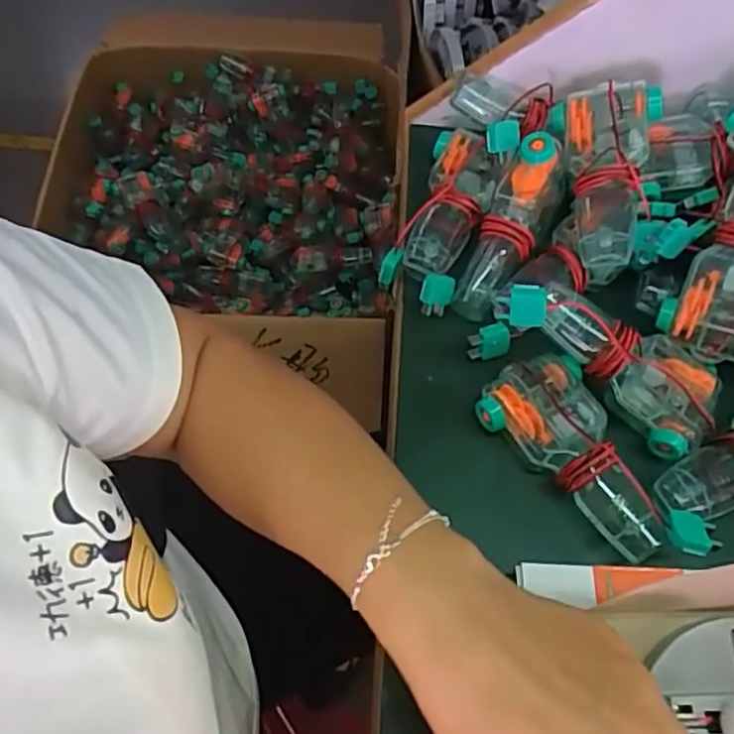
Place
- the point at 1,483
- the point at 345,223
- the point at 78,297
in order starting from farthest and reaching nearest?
1. the point at 345,223
2. the point at 78,297
3. the point at 1,483

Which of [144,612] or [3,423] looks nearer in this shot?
[3,423]

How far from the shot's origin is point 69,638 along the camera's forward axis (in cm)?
20.6

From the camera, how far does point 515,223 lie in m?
0.411

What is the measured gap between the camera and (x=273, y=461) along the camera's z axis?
0.304 meters

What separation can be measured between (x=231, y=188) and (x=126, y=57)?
0.286 m

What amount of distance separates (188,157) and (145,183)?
0.285 feet

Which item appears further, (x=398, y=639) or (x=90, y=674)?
(x=398, y=639)

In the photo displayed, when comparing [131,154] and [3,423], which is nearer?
[3,423]

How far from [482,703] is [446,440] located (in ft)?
0.628

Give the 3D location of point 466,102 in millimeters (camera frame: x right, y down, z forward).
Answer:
(69, -182, 456)

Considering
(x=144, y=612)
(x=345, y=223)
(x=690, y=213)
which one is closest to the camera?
(x=144, y=612)

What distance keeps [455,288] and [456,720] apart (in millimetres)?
252

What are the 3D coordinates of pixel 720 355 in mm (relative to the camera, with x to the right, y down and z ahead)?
(207, -7, 387)

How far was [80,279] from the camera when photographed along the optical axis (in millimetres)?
281

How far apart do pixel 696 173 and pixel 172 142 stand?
867 millimetres

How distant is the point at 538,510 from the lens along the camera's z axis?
388mm

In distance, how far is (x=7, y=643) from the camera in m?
0.191

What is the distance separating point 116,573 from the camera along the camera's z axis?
22.7cm

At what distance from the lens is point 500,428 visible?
0.382 metres

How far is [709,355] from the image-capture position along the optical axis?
39.0 cm

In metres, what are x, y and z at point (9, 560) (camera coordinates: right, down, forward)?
(-0.109, 0.059, 0.201)

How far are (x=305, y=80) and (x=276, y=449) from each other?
963mm
